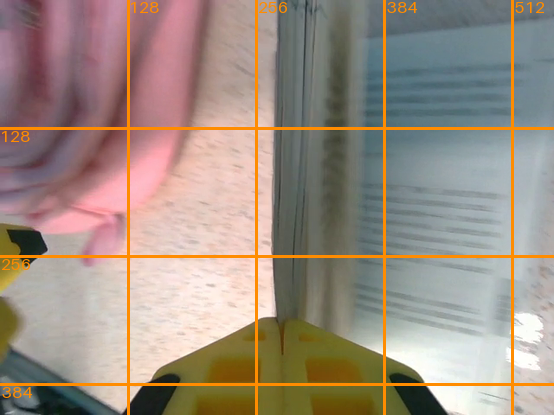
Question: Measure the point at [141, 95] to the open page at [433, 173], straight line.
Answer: About 18.2 centimeters

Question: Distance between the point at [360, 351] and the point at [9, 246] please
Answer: About 20.5 centimeters

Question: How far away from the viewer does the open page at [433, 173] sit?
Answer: About 16.4 centimeters

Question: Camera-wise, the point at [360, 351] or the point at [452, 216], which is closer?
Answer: The point at [360, 351]

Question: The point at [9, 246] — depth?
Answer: About 18.8 centimeters

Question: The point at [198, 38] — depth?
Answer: About 22.0 centimeters

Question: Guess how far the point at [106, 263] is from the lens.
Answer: About 35.3 centimeters

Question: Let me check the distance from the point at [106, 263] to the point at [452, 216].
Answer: About 33.0 centimeters

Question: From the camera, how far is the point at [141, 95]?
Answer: About 21.9 centimeters

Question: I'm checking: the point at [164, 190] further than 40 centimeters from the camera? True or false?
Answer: False

